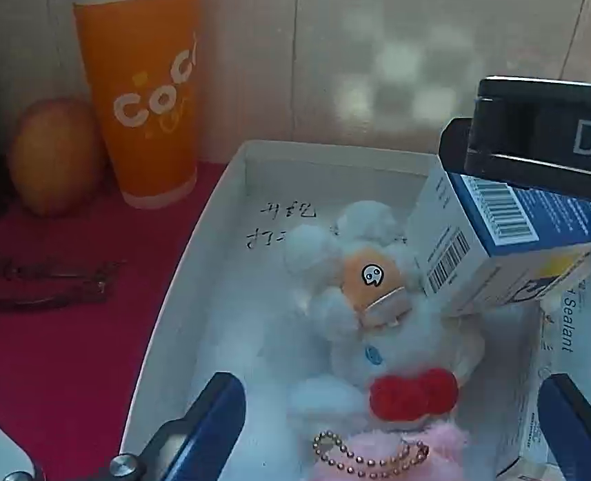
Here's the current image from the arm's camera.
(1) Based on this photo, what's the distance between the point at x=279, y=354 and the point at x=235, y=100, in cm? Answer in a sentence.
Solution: Going straight from the point at x=279, y=354 to the point at x=235, y=100 covers 18.7cm.
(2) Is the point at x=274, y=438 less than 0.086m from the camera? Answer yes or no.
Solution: No
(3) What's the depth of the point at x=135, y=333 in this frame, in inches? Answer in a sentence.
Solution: Looking through the camera, the point at x=135, y=333 is about 8.5in away.
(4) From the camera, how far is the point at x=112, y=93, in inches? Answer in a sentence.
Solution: The depth of the point at x=112, y=93 is 8.8in.
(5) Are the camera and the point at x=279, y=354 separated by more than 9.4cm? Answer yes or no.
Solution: Yes
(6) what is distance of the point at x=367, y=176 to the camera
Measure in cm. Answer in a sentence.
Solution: The range from the camera to the point at x=367, y=176 is 28.5cm.
